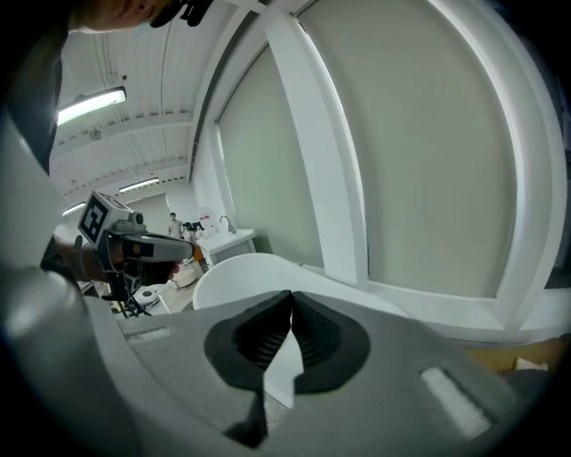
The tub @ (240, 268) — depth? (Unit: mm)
The depth is 1109 millimeters.

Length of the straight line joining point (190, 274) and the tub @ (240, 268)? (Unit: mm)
1864 millimeters

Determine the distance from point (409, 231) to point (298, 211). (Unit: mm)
Estimated: 762 millimeters.

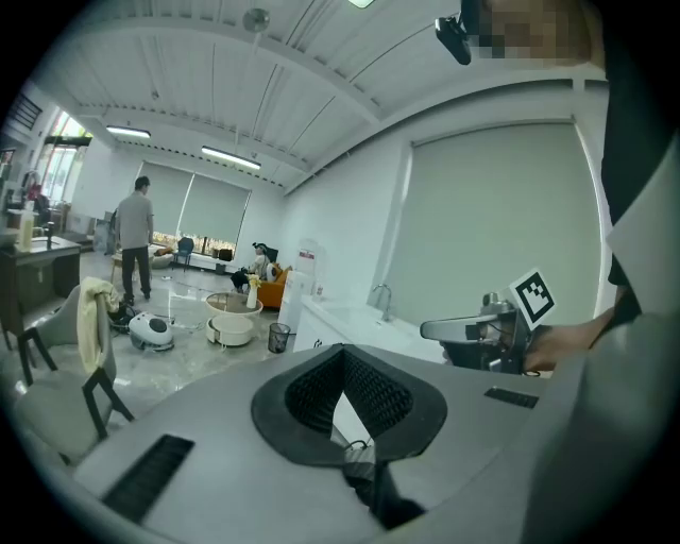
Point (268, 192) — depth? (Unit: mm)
The depth is 4405 millimeters.

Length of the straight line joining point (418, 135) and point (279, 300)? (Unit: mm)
3055 millimeters

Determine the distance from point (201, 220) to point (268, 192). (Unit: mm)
Estimated: 2122 millimeters.

